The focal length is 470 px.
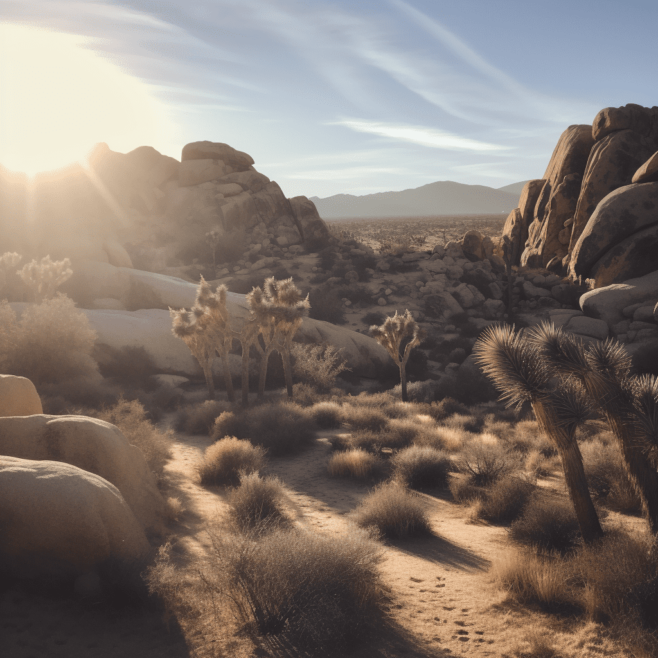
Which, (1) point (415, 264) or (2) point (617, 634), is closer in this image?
(2) point (617, 634)

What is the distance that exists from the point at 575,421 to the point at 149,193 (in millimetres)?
46868

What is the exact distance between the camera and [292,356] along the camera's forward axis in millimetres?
21312

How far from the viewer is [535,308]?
30188mm

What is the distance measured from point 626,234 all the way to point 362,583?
85.0 feet

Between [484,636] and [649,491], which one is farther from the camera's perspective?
[649,491]

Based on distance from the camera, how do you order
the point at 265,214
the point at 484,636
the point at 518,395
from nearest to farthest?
the point at 484,636, the point at 518,395, the point at 265,214

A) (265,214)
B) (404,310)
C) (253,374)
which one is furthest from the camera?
(265,214)

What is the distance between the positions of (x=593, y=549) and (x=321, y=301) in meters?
26.8

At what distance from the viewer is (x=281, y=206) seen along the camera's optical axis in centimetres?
4653

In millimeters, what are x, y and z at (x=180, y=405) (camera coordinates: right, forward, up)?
(-5421, 17094, -2775)

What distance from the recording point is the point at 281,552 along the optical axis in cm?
489

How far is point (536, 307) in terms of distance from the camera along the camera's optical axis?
30094 millimetres

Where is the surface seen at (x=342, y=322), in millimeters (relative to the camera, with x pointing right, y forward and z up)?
(869, 30938, 445)

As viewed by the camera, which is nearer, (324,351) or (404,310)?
(324,351)

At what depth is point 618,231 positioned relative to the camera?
24750 millimetres

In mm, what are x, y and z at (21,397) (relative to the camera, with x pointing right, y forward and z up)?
(-4985, 7605, -1110)

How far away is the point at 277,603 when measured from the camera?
462 centimetres

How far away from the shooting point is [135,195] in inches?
1772

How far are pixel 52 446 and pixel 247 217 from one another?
4096cm

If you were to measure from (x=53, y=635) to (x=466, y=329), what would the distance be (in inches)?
1086

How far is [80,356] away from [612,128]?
3194cm

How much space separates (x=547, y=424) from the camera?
6.14m
